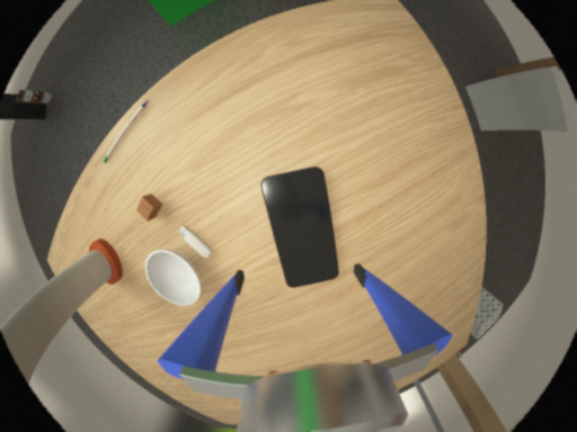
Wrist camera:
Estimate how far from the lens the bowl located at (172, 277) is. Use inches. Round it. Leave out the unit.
10
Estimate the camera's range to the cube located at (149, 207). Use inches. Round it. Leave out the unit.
8
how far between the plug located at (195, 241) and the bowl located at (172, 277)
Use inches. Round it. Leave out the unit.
3
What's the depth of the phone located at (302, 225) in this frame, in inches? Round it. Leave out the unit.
9
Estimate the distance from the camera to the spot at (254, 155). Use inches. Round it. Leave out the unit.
8
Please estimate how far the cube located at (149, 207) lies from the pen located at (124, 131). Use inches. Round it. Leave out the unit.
5
